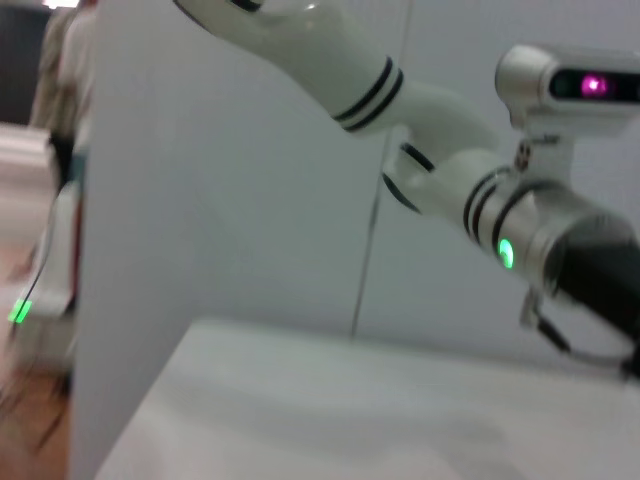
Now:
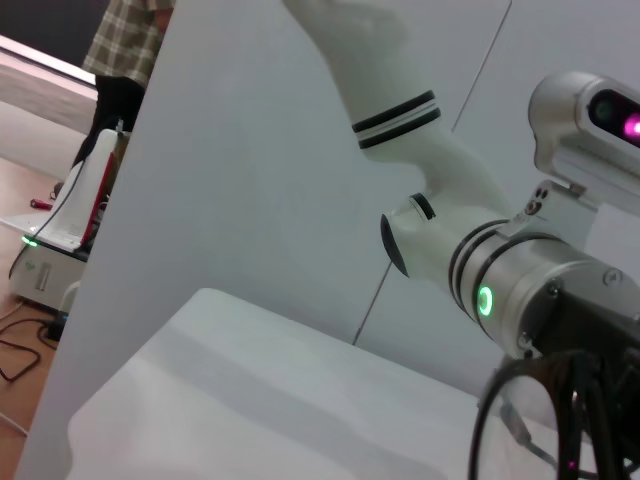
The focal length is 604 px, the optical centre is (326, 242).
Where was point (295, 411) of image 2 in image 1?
[308, 417]
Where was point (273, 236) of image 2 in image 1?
[248, 255]
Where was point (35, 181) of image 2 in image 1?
[10, 254]
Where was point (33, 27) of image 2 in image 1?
out of view
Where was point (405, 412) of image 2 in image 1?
[413, 389]
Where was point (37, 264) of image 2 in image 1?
[30, 337]
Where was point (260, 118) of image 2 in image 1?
[207, 147]
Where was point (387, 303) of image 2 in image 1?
[372, 290]
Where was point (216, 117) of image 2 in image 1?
[164, 156]
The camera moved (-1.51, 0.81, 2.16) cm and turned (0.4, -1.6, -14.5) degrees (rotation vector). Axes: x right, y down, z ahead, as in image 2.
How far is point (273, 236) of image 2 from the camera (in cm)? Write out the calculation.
Match in image 1: (248, 255)
Lens distortion: small
With the camera's turn undone = (248, 255) rotated by (-0.4, 1.6, 14.5) degrees = (264, 241)
Parallax in x = 264 - 273 = -9 px, too small to triangulate
Estimated depth ≈ 81.2 cm
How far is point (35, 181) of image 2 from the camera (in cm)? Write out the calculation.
Match in image 1: (10, 254)
Lens distortion: small
With the camera's turn undone = (10, 254) rotated by (-0.4, 1.6, 14.5) degrees = (38, 182)
Parallax in x = 38 - 35 = 3 px, too small to triangulate
Estimated depth ≈ 281.6 cm
